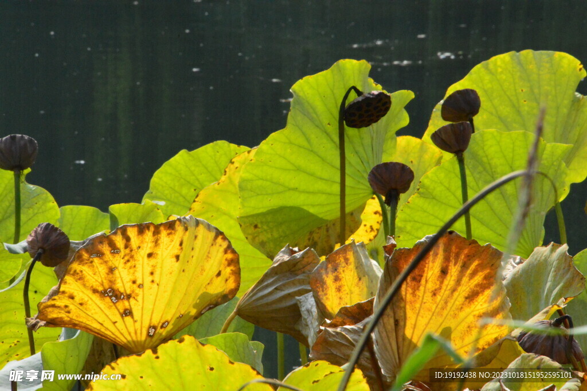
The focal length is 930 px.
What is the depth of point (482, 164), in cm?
191.2
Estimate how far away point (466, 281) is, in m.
1.338
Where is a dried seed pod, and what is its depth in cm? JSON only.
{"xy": [549, 343], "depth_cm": 136.3}
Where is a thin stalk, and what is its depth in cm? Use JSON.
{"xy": [343, 162], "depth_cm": 180.1}
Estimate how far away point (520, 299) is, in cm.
150.0
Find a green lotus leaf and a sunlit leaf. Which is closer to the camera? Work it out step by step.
Green lotus leaf: pixel (314, 159), depth ≈ 200.8 cm
Sunlit leaf: pixel (145, 282), depth ≈ 144.3 cm
Depths: 144.3 < 200.8
Answer: sunlit leaf
